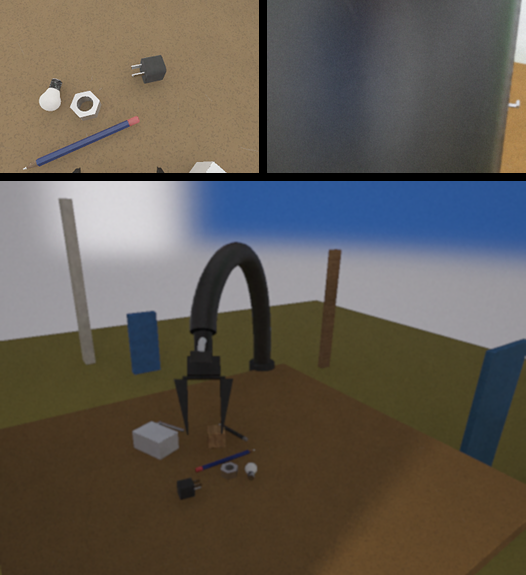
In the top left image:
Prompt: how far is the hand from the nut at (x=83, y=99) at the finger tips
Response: 109 mm

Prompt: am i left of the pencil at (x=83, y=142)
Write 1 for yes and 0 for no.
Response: 0

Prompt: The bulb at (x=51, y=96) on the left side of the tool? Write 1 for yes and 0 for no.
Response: 1

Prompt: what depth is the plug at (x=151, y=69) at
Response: 216 mm

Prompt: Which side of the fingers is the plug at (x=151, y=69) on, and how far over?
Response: right 38 mm

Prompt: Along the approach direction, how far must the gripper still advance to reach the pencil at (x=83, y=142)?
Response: 52 mm

